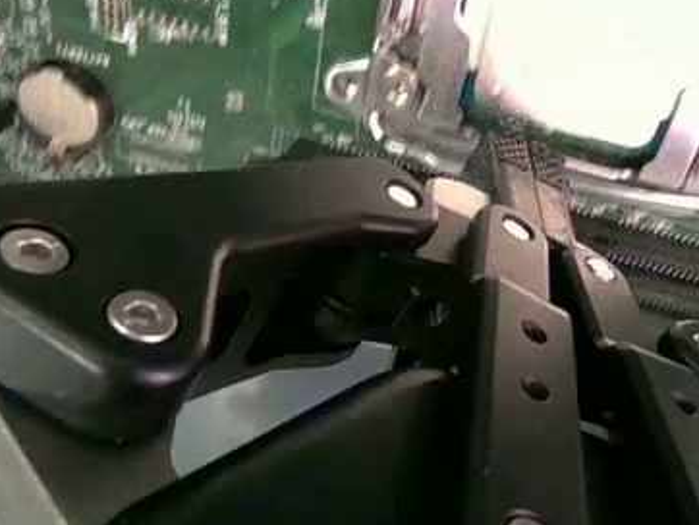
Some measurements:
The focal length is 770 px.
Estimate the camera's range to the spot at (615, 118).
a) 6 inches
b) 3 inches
a
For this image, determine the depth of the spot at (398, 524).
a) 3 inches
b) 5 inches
a
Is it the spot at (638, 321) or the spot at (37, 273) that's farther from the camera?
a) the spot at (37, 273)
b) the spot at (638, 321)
b
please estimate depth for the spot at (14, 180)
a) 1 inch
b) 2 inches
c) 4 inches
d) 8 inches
d
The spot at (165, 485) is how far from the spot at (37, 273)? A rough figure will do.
1 inch
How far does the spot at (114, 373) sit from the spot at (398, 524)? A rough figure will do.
1 inch
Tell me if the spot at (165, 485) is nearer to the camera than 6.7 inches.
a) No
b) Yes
b
